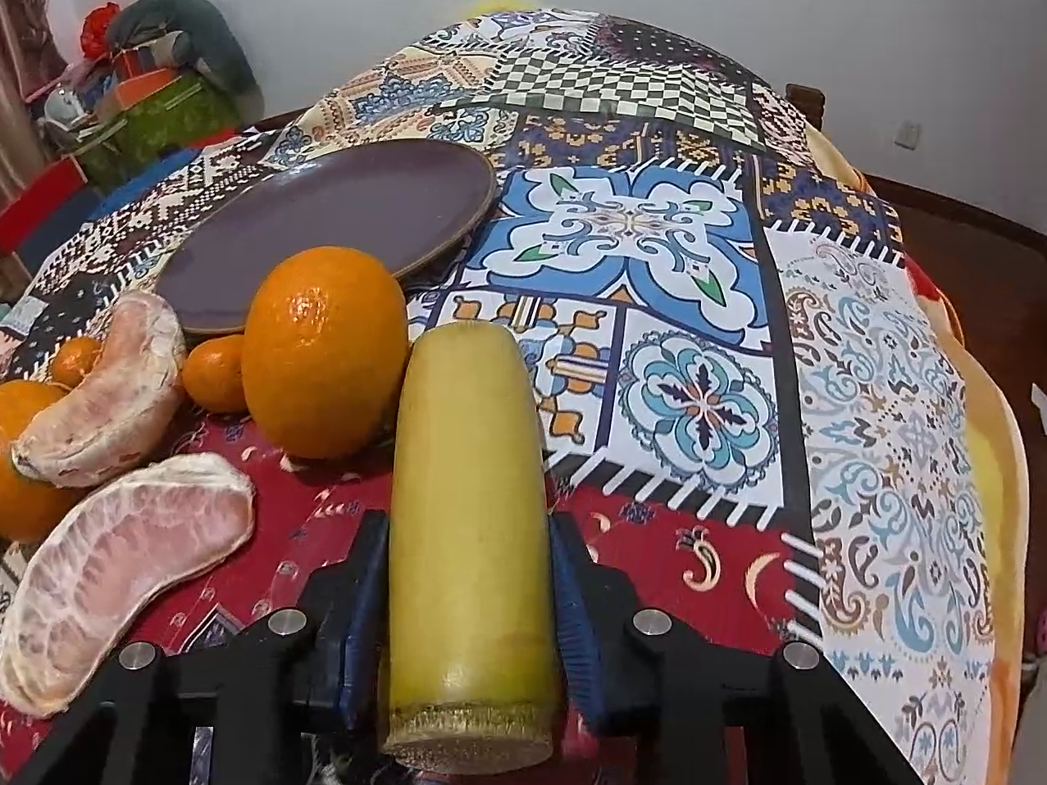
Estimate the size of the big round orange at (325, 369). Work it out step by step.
Physical span ≈ 6.1 cm
Endpoints: (325, 247), (325, 458)
Span in pixels = 458 - 247 = 211 px
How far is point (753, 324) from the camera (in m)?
0.178
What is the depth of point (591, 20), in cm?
47.7
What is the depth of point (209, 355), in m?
0.168
